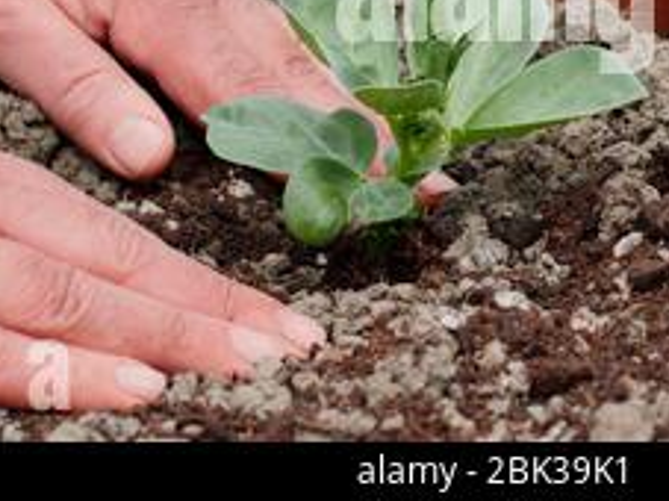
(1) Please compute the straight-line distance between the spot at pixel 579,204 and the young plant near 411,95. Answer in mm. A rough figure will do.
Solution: Approx. 81 mm
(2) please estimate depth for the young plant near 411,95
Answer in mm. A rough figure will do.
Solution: Approx. 944 mm
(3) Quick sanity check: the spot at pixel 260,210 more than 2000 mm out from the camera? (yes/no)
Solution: No
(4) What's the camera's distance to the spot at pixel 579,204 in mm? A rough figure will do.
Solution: Approx. 995 mm
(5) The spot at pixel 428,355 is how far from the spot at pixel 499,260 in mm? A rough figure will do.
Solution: Approx. 65 mm
